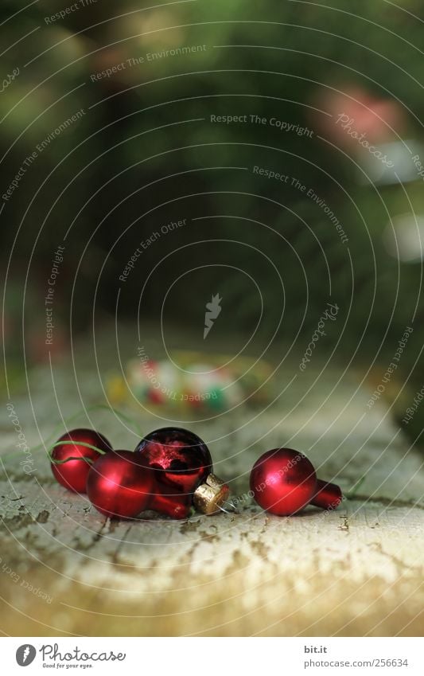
The camera sees the gold ornament cap seen at column 211, row 494 at a depth of 15.5in.
The camera sees the red christmas ornament seen at column 181, row 472 at a depth of 15.6in.
Of the shiny red bauble seen at column 289, row 483 and the out-of-focus colorful ornament seen at column 192, row 381, the more remote from the camera is the out-of-focus colorful ornament.
The physical width of the red christmas ornament seen at column 181, row 472 comes out to 1.0in.
The real-world width of the shiny red bauble seen at column 289, row 483 is close to 0.8in.
Side to side, the width of the gold ornament cap seen at column 211, row 494 is about 0.5in.
Physically, out of the out-of-focus colorful ornament seen at column 192, row 381 and the shiny red bauble seen at column 289, row 483, the larger is the out-of-focus colorful ornament.
Straight-line distance, the shiny red bauble seen at column 289, row 483 to the red christmas ornament seen at column 181, row 472: 1.4in.
